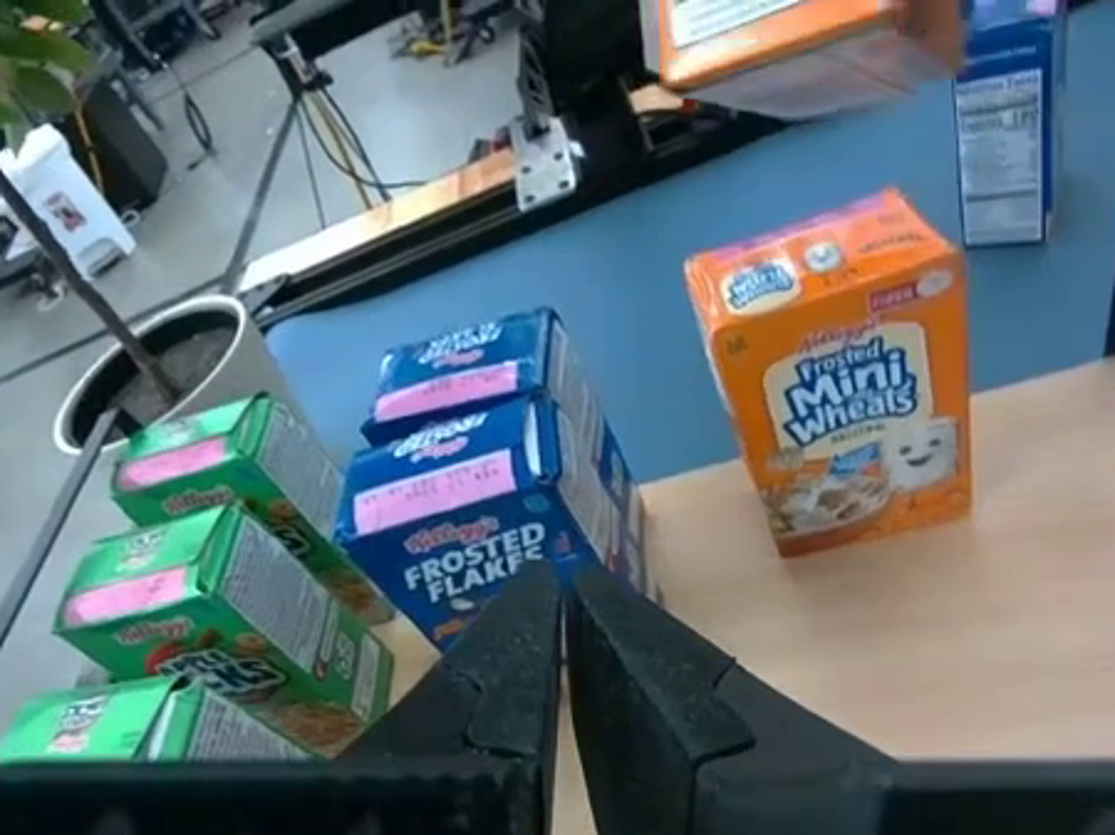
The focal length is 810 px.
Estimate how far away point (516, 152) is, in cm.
72.1
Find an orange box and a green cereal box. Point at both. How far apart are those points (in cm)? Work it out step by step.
Orange box: at (831, 298), depth: about 23.3 cm
Green cereal box: at (196, 605), depth: about 26.7 cm
Offset across the image: about 21.9 cm
Depth offset = 26.7 - 23.3 = 3.4 cm
Straight-line distance = sqrt(offset across the image^2 + depth offset^2) = sqrt(21.9^2 + 3.4^2) = 22.2 cm
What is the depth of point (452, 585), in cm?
26.5
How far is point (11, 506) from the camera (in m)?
2.60
